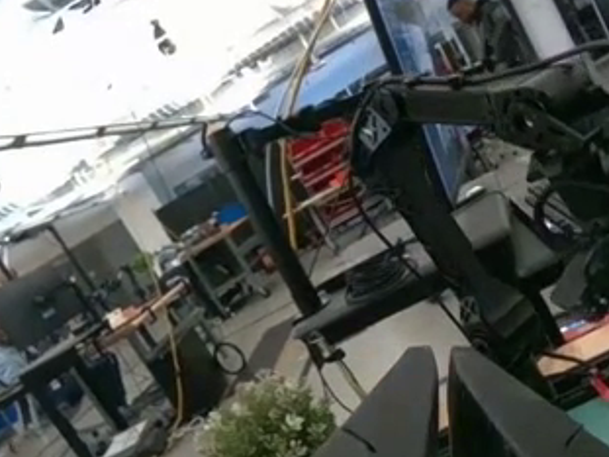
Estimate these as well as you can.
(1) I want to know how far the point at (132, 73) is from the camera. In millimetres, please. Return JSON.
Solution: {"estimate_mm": 5239}
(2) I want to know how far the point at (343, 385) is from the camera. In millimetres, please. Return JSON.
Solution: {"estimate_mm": 1297}
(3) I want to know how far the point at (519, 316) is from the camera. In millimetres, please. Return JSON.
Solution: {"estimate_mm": 713}
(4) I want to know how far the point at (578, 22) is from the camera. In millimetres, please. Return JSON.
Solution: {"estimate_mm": 4883}
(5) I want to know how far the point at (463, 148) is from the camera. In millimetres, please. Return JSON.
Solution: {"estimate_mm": 1354}
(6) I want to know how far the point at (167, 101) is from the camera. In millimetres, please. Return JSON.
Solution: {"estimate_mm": 5279}
